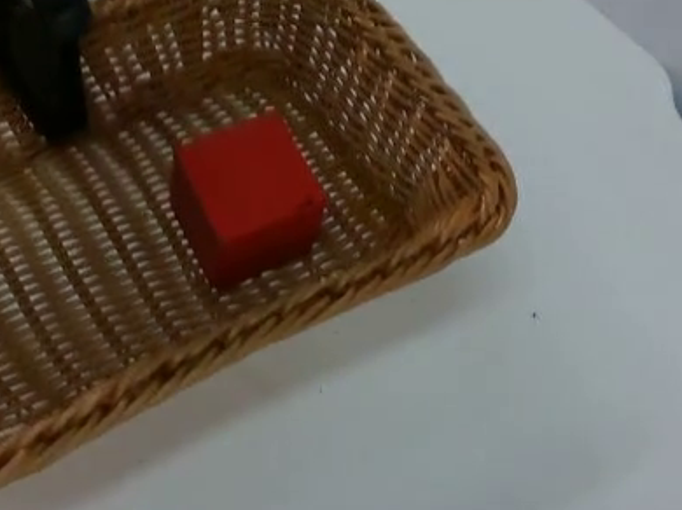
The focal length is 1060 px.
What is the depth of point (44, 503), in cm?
51.0
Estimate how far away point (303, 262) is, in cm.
56.7
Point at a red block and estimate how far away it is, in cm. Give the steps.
Position in the image: (247, 194)
Opposite edges: (214, 132), (279, 264)
Size in the image = √((279 − 214)² + (264 − 132)²) = 147 px
Real size ≈ 7.5 cm
Depth = focal length × real size ÷ size in the image = 1060 × 7.5 ÷ 147 = 54.1 cm
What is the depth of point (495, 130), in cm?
68.1
